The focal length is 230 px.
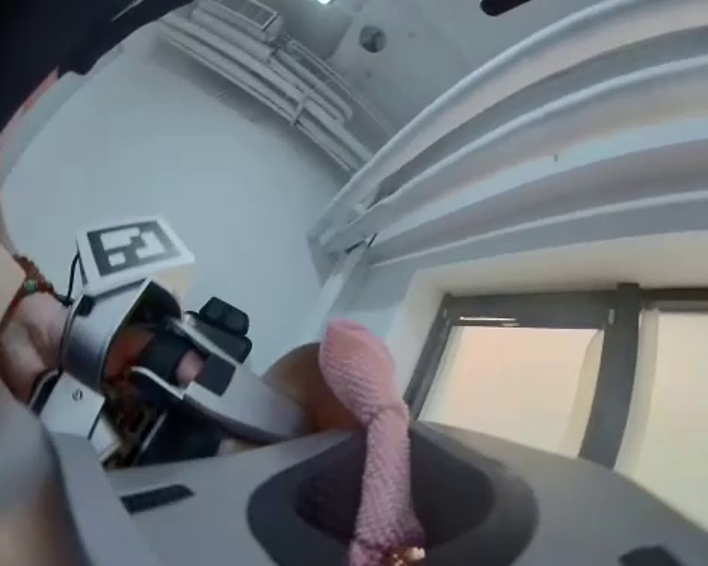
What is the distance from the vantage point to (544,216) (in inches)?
25.92

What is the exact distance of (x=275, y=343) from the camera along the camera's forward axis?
5.979 feet

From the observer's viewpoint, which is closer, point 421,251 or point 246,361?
point 421,251

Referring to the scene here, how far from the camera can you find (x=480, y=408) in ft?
2.580

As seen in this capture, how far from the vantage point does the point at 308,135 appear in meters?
1.857

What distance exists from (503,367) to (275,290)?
1.694 meters

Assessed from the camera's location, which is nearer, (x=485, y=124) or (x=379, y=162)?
(x=379, y=162)

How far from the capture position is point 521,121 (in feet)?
1.658

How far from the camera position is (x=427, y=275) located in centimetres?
117.7

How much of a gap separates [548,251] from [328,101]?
2.004m

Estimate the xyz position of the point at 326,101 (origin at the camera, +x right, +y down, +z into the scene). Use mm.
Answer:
(-277, -1503, 1688)

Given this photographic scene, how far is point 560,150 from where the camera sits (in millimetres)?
458

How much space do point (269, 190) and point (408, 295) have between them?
1530mm

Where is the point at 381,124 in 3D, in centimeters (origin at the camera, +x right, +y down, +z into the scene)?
(18.7, -138.6, 180.4)

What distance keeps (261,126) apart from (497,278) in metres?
2.308

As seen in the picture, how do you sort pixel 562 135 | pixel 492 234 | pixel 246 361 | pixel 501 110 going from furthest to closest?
pixel 246 361 → pixel 501 110 → pixel 492 234 → pixel 562 135

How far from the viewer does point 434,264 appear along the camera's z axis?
3.586ft
